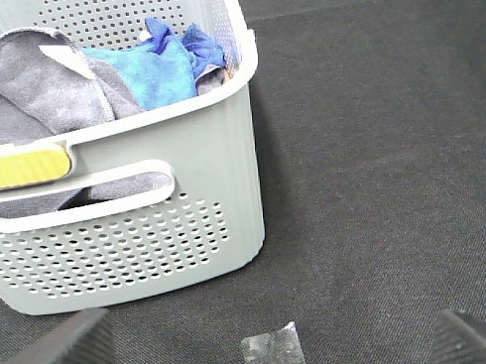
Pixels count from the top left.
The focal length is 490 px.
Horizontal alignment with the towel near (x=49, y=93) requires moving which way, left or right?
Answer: left
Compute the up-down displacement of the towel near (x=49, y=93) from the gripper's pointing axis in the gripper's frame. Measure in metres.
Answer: up 0.021 meters
